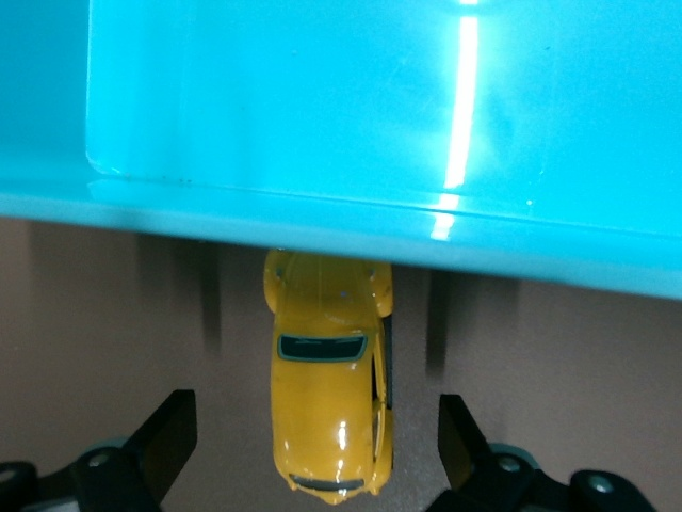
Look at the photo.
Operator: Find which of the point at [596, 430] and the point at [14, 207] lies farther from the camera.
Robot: The point at [596, 430], it's more distant.
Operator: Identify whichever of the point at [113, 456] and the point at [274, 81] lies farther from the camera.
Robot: The point at [274, 81] sits farther back.
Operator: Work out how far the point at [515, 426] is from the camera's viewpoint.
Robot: 17 centimeters or so.
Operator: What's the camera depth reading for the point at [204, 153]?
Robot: That's 17 centimeters.
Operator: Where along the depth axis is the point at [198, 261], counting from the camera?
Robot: 18 centimeters or so.
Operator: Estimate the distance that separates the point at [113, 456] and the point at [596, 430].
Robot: Somewhere around 17 centimeters.
